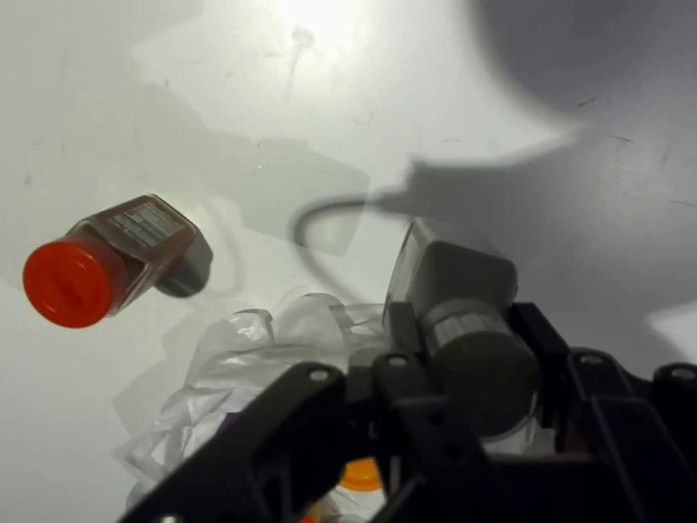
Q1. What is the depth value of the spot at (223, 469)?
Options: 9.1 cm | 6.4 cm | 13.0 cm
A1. 9.1 cm

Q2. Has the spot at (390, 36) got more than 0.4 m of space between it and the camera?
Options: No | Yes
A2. No

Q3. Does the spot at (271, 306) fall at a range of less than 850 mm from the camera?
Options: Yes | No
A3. Yes

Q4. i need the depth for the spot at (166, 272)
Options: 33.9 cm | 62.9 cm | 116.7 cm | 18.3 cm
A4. 33.9 cm

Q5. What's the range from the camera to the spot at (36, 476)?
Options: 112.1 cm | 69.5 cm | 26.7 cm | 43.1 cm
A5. 43.1 cm

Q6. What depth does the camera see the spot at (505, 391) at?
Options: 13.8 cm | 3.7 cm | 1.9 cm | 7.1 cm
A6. 13.8 cm

